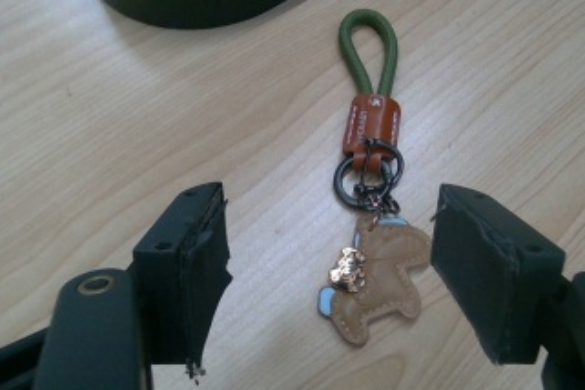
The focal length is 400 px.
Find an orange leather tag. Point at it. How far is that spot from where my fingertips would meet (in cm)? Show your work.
Where the fingertips would meet: pixel (323, 201), depth ≈ 10.8 cm
Orange leather tag: pixel (374, 113), depth ≈ 19.4 cm
Forward = object depth − fingertip depth = 19.4 − 10.8 = 8.6 cm
Right of the fingertips ≈ 2.9 cm
Down from the fingertips ≈ -4.7 cm
Distance = √(forward² + right² + down²) = √(8.6² + 2.9² + (-4.7)²) = 10.2 cm
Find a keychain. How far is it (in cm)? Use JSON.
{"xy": [369, 292], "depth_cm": 16.9}
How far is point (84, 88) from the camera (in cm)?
21.6
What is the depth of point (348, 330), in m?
0.16
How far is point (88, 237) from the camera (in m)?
0.18
